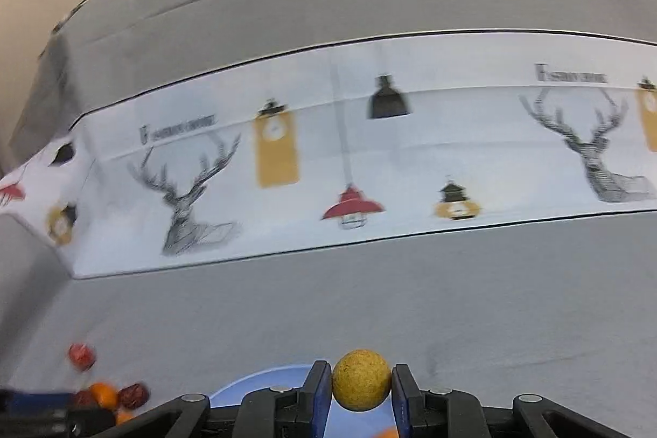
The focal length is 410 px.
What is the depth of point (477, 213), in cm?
49.6
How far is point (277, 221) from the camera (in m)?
0.538
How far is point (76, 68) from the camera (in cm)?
48.6
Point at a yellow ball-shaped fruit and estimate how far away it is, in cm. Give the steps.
Pixel: (361, 381)
Endpoints: (361, 349), (361, 411)
Size in the image = 411 - 349 = 62 px
Physical size: about 2.2 cm
Distance = focal length * physical size / size in the image = 410 * 2.2 / 62 = 14.5 cm
